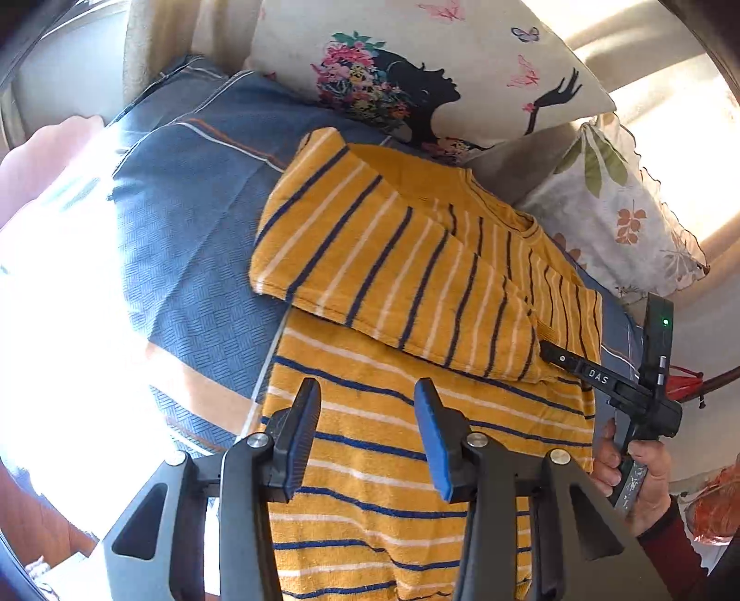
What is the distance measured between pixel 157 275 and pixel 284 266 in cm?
9.9

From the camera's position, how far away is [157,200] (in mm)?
180

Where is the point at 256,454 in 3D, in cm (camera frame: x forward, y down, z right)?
(7.1, 4.2, -3.3)

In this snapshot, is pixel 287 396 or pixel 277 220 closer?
pixel 287 396

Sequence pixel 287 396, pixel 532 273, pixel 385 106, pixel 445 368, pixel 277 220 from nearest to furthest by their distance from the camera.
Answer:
pixel 287 396 → pixel 277 220 → pixel 445 368 → pixel 385 106 → pixel 532 273

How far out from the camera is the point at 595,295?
0.34m

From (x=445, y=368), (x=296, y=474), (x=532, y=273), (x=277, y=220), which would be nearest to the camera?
(x=296, y=474)

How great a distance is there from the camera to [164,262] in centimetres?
17.0

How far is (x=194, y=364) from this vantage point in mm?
157

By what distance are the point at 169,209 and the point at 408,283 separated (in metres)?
0.21

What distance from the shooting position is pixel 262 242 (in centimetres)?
18.5

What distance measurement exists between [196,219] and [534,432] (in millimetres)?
369

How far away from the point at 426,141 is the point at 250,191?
232mm

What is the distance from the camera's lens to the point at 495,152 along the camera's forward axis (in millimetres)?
378

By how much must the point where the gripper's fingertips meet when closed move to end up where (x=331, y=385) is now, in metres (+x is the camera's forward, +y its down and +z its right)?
(0.049, 0.014, -0.023)

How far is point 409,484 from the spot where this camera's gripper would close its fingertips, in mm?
81

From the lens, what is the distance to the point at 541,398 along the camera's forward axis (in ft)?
0.80

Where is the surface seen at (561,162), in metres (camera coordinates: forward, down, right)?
(0.297, -0.214, 0.279)

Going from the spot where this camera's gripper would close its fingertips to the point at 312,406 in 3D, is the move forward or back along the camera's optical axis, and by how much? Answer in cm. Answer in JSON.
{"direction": "back", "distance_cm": 2.8}

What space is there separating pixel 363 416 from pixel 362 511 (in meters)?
0.06

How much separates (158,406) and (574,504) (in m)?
0.21

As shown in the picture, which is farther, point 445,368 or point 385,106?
point 385,106

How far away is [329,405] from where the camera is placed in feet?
0.57

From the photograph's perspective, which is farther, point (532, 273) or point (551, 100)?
point (532, 273)

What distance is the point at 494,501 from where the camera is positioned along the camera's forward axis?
0.05m

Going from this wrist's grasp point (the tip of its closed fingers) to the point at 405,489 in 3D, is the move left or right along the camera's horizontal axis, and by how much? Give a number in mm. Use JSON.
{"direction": "right", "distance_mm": 24}

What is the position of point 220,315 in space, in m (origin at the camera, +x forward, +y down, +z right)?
(0.175, 0.004, -0.100)
